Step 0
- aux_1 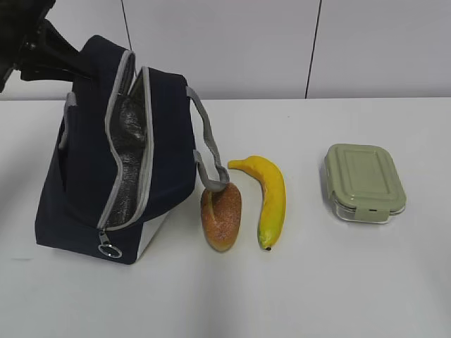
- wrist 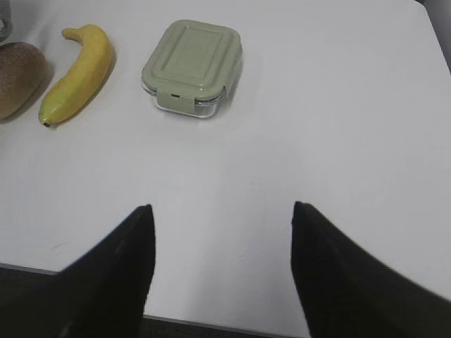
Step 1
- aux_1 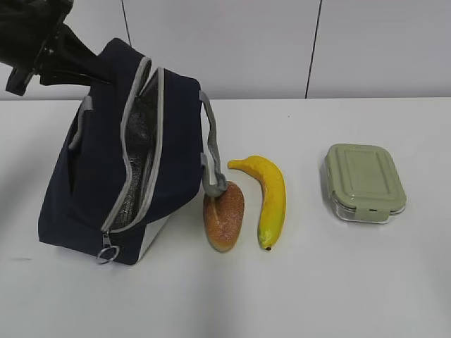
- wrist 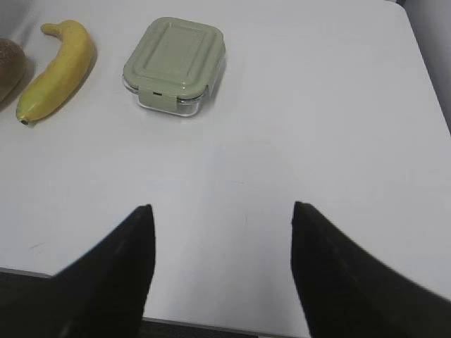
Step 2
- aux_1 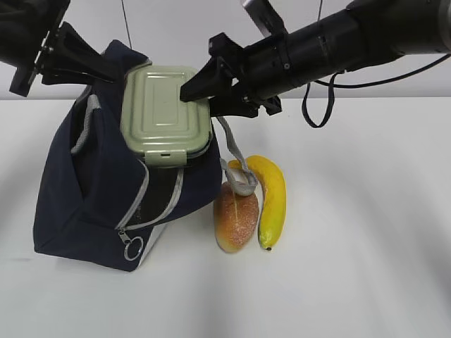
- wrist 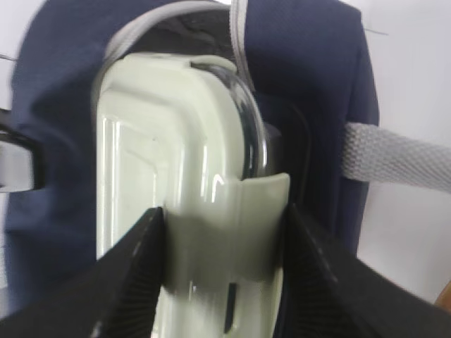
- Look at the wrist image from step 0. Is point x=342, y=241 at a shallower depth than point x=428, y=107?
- yes
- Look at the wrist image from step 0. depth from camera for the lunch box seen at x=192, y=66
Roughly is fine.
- The lunch box seen at x=192, y=66 sits about 42 centimeters away.
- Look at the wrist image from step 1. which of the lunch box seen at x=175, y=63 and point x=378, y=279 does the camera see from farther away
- The farther one is the lunch box seen at x=175, y=63.
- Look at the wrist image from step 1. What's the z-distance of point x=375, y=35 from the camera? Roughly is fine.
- 58 centimeters, roughly.
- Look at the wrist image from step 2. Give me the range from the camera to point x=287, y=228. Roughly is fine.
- Estimated at 11 centimeters.
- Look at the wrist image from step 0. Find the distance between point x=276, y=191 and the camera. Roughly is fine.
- Close to 39 centimeters.
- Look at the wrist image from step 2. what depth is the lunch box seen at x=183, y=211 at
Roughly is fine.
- Depth: 10 centimeters.
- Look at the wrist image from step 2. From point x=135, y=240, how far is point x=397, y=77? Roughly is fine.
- Straight line: 29 centimeters.
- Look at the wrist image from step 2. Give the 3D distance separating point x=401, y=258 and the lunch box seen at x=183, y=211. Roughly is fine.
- My estimate is 24 centimeters.
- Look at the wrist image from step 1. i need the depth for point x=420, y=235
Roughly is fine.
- Point x=420, y=235 sits about 38 centimeters away.
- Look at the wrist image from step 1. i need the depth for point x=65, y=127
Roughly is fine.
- Roughly 42 centimeters.
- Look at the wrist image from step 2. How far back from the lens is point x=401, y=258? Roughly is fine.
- It's roughly 28 centimeters from the lens.
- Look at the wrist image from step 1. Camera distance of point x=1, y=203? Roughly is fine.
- It's roughly 36 centimeters from the lens.
